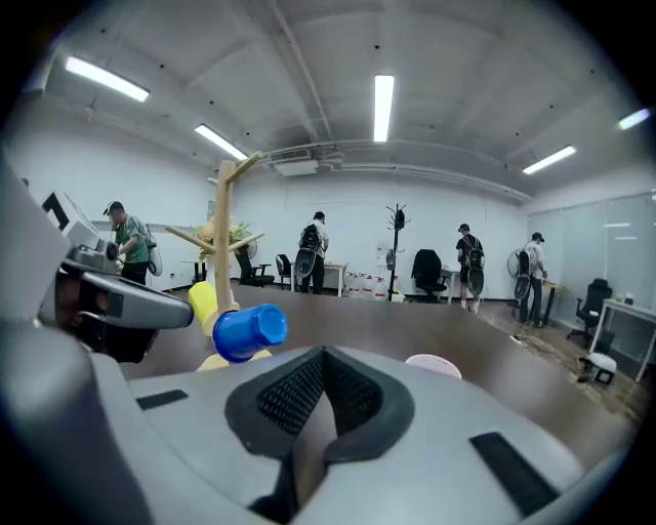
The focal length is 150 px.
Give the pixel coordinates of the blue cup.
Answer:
(247,330)

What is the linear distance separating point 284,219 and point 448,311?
3720mm

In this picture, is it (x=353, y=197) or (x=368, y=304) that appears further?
(x=353, y=197)

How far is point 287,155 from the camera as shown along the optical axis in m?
2.62

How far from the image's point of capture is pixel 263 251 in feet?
12.42

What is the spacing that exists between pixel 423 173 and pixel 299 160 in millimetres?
2552

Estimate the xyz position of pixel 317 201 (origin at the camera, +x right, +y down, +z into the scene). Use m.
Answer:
(-0.250, -1.556, 3.422)

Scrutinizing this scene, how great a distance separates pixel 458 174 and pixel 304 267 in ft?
11.38

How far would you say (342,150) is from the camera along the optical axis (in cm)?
267.4

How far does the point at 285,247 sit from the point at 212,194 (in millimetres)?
2368

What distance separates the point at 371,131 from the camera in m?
2.49

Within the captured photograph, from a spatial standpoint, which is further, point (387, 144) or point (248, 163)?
point (387, 144)

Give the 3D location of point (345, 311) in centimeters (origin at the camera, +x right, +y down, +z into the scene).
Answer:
(6.7, 15.9, 55.9)

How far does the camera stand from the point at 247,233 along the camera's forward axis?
3.64m

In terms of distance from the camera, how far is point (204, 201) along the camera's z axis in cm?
296.0

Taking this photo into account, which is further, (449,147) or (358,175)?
(358,175)

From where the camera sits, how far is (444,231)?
2.84 m

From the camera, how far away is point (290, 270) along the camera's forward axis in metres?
3.07
